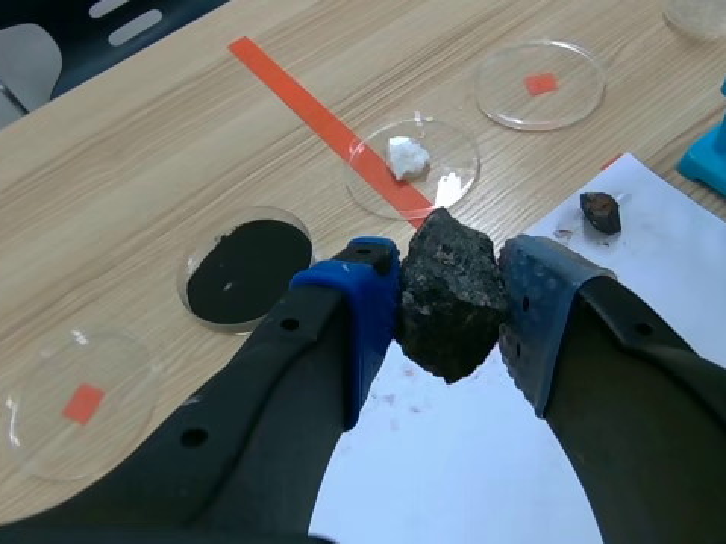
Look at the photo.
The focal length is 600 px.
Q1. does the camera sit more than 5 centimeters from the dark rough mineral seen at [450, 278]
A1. Yes

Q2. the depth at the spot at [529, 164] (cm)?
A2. Roughly 38.9 centimeters.

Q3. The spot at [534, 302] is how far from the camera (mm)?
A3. It's roughly 114 millimeters from the lens.

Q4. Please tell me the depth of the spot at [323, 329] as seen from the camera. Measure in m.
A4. The depth is 0.102 meters.

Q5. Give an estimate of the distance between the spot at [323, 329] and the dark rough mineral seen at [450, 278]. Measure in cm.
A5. Straight line: 3.1 centimeters.

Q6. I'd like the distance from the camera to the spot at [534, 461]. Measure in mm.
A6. Its depth is about 287 millimeters.

